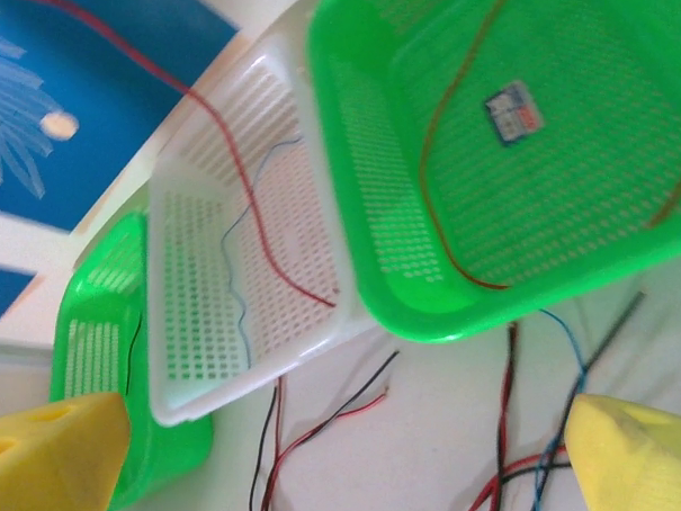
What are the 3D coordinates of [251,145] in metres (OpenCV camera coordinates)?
(-0.114, -0.140, 0.566)

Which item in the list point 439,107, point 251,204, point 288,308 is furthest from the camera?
point 251,204

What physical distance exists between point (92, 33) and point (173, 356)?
0.336m

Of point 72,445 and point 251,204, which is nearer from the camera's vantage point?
point 72,445

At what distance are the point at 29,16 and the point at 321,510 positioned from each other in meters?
0.531

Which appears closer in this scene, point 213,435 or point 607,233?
point 607,233

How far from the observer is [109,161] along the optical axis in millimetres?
573

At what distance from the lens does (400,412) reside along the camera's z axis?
36.6cm

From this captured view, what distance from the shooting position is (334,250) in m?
0.319

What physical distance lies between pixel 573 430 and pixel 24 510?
10.0cm

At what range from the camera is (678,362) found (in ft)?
0.844

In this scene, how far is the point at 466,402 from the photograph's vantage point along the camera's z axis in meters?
0.332

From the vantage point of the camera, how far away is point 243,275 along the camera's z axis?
1.799 feet

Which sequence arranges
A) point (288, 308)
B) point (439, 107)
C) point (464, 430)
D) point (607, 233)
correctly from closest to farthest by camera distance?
point (607, 233), point (464, 430), point (439, 107), point (288, 308)

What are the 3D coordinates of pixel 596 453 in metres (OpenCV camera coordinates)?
(0.049, 0.038, 0.084)

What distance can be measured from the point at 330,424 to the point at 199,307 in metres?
0.202

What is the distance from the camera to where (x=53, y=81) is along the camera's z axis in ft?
1.541

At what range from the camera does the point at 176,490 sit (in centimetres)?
53.4

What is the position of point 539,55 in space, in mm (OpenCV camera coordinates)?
(165, -166, 365)

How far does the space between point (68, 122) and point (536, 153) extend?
507 mm

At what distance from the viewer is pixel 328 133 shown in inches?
14.55

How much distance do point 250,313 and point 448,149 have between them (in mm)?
288
